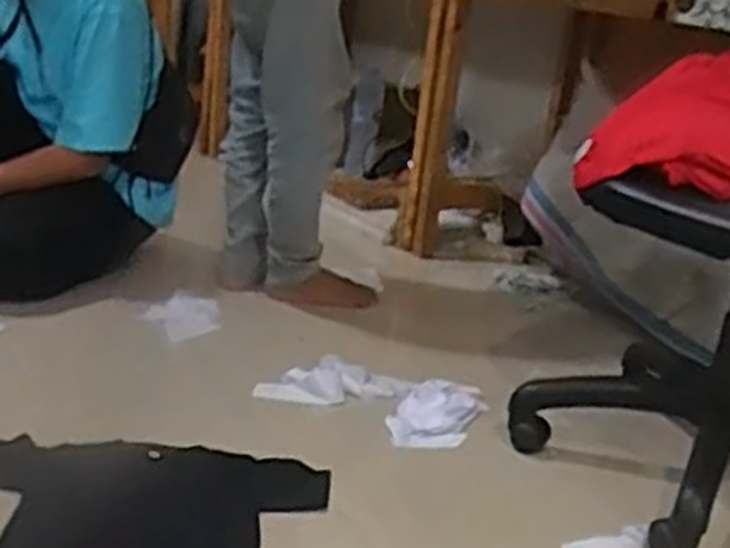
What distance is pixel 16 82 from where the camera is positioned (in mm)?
2187

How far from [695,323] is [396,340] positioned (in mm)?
626

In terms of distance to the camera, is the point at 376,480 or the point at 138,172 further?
the point at 138,172

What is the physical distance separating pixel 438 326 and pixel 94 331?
68.7 cm

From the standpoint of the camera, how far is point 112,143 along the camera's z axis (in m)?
2.24

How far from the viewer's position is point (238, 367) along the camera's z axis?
6.557 feet

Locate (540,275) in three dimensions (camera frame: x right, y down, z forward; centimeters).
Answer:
(43.2, 0.5, 249.7)

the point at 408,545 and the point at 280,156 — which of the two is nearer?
the point at 408,545

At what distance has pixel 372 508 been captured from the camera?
52.45 inches

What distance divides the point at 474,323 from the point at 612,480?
690 mm

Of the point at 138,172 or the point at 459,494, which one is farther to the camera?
the point at 138,172

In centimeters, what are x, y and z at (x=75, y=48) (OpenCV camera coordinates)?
(-58.2, -45.3, 206.0)

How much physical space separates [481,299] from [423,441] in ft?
2.36

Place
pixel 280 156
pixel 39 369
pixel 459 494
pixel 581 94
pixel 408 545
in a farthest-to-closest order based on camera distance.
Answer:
1. pixel 581 94
2. pixel 280 156
3. pixel 39 369
4. pixel 459 494
5. pixel 408 545

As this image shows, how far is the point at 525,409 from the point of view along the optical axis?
1.53 metres

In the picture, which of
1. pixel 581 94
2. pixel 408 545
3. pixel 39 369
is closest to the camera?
pixel 408 545

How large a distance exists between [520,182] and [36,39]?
1.28m

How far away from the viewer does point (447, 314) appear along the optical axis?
83.49 inches

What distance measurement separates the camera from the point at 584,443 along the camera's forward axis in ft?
5.30

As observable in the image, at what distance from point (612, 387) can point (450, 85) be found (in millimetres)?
1316

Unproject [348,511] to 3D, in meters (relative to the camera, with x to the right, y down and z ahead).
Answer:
(-0.021, 0.314, 1.320)

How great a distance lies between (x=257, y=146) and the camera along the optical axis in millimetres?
2111

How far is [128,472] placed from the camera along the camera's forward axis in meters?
1.35
